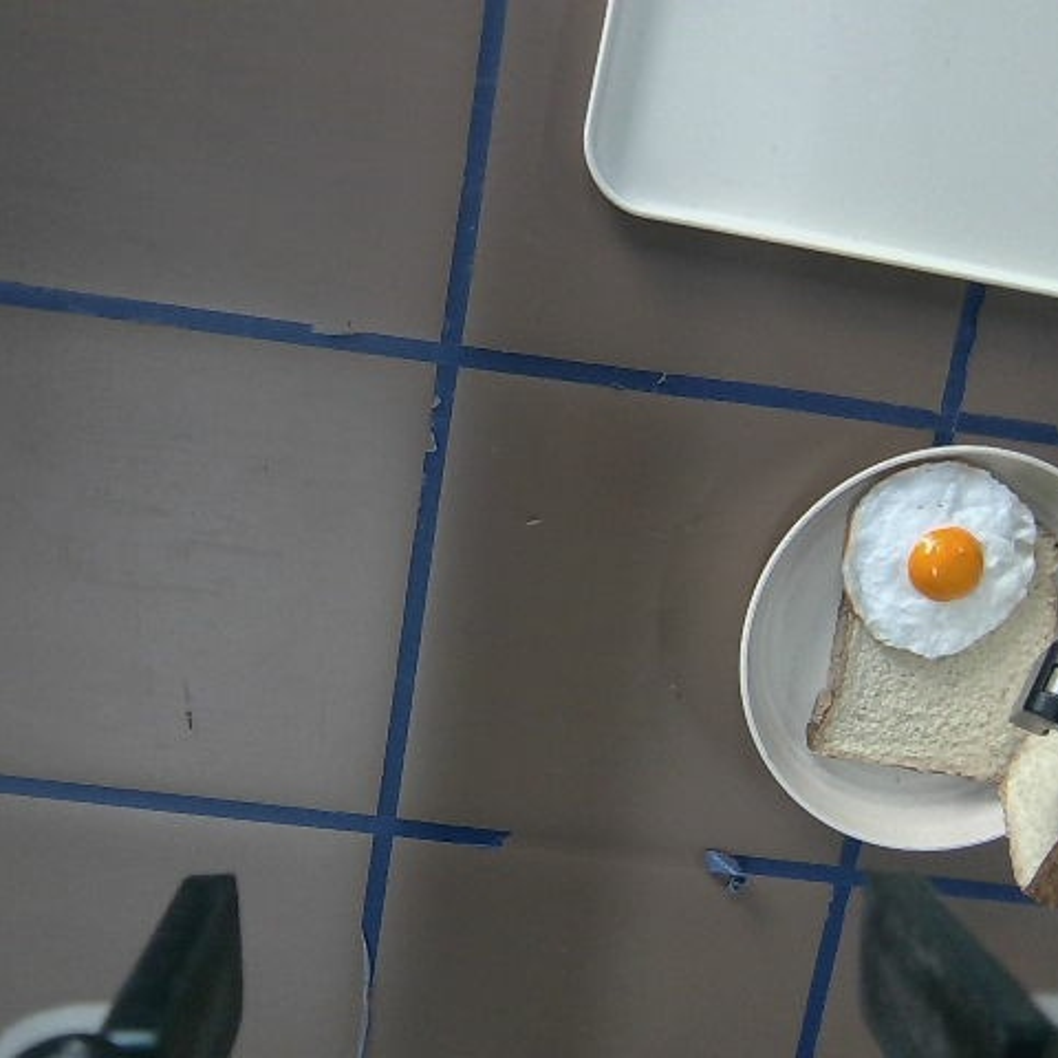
Q: The egg at (937, 556) would end up on which side, right or left, if the picture were turned through 360°?
A: right
Q: If the camera swivels sideways, in which direction, left or right, is the egg at (937, 556) lost before it is ever centred?
A: left
